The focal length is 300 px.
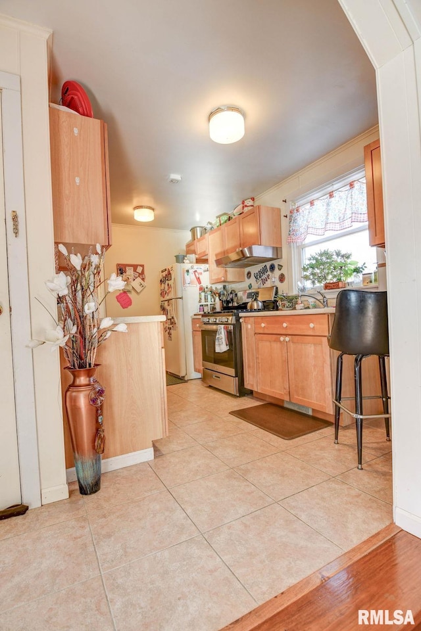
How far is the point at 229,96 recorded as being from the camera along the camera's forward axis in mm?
2168

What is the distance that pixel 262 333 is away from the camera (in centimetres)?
291

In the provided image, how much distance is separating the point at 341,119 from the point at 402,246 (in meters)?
1.88

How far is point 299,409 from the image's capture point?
2668mm

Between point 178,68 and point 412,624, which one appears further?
point 178,68

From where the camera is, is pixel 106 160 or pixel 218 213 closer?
pixel 106 160

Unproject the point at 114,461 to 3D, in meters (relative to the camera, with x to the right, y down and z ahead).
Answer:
(-0.58, 0.87, 1.80)

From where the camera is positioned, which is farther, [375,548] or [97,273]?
[97,273]

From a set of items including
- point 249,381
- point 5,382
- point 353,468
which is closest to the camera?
point 5,382

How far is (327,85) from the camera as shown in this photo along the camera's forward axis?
207 centimetres

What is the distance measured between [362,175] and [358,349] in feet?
5.96

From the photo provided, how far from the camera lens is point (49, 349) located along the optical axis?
4.95ft

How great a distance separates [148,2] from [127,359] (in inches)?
72.3

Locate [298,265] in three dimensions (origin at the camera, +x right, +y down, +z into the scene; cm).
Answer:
(99, -56, 338)

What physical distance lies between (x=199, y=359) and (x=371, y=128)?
3124mm

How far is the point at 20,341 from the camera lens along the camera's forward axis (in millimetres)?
1439

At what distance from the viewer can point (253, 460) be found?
182 centimetres

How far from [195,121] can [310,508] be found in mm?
2692

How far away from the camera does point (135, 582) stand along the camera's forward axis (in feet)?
3.27

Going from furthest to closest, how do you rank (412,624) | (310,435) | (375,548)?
(310,435)
(375,548)
(412,624)

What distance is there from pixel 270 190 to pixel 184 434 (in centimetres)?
300

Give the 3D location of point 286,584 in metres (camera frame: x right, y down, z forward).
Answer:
(0.24, 0.86, 0.96)

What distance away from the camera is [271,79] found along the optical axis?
2012mm
